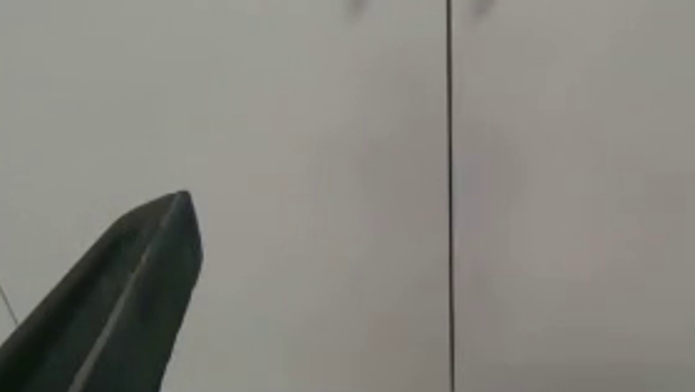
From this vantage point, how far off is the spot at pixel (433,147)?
About 0.604 m.
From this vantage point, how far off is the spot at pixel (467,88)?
About 0.571 m.
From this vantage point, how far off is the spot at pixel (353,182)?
About 0.632 m.
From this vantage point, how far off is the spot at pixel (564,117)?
About 0.575 m.
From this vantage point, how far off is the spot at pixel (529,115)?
About 0.578 m.
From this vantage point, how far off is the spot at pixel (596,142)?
About 0.584 m.
